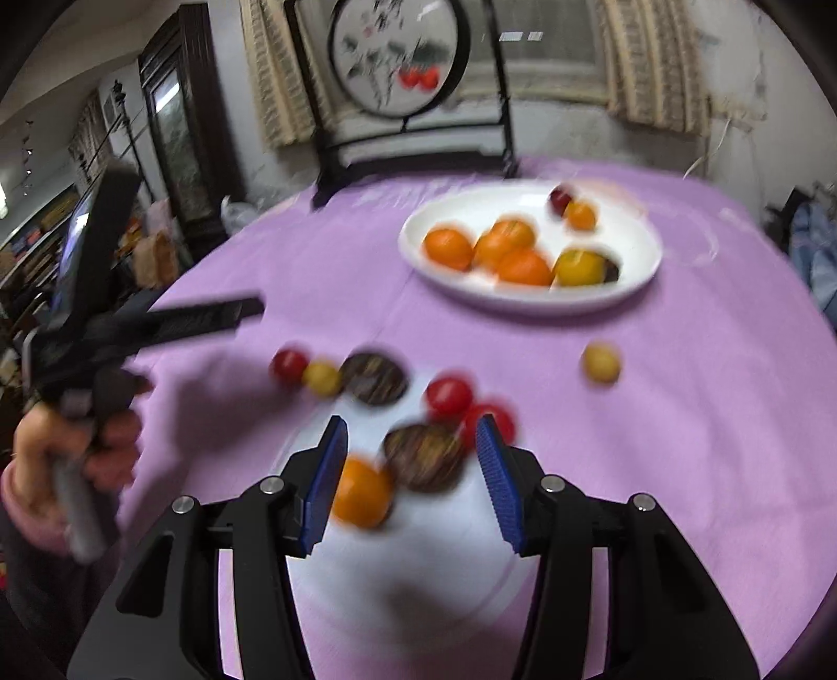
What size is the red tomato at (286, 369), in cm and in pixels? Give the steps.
Actual span ~ 2.7 cm
Opposite edges: (282, 383), (295, 346)
Span in pixels = sqrt((295 - 282)**2 + (383 - 346)**2) = 39 px
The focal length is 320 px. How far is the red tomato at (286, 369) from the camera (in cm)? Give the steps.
Depth = focal length * actual span / span in pixels = 320 * 2.7 / 39 = 22.2 cm
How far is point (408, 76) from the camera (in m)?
0.36
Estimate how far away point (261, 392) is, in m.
0.22
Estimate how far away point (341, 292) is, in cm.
29.7
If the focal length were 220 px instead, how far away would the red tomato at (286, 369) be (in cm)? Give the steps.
Depth = focal length * actual span / span in pixels = 220 * 2.7 / 39 = 15.2 cm
